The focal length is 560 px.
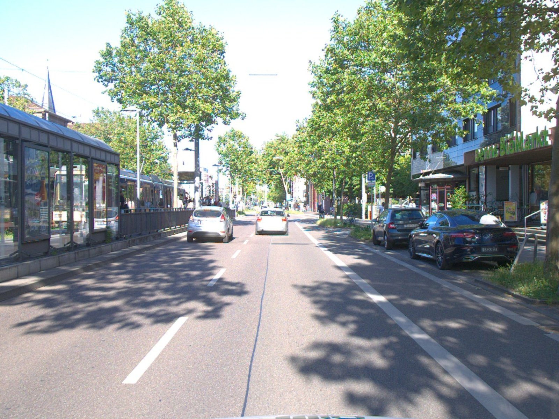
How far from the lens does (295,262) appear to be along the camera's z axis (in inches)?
620

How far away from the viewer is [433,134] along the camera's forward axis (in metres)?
24.3

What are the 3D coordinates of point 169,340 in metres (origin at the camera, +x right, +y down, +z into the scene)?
(-1.27, 1.44, 6.54)

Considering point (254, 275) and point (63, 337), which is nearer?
point (63, 337)

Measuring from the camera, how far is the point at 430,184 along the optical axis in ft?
151

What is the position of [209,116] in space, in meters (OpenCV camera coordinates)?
(-3.90, -4.90, 31.33)

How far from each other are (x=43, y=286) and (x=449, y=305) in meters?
7.14

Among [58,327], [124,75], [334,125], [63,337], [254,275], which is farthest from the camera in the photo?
[124,75]

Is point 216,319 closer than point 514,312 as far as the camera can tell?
Yes

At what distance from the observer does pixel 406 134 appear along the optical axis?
2470 cm

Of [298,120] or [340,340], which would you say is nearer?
[340,340]

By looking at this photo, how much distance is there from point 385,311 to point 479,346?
2.27 meters

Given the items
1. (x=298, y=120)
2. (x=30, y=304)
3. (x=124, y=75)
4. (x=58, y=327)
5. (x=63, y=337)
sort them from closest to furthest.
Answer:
(x=63, y=337) < (x=58, y=327) < (x=30, y=304) < (x=124, y=75) < (x=298, y=120)

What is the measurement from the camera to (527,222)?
28194 millimetres

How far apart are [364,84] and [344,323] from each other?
17.0m

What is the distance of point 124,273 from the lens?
12521 millimetres

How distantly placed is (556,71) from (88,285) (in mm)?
10382

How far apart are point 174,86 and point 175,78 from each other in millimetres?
3348

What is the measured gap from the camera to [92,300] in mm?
9134

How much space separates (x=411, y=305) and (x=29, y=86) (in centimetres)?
5861

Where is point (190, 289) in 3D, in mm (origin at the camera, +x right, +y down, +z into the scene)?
(-1635, 1409, 10424)

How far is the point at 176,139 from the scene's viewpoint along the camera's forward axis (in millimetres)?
32757

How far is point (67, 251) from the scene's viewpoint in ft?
44.0
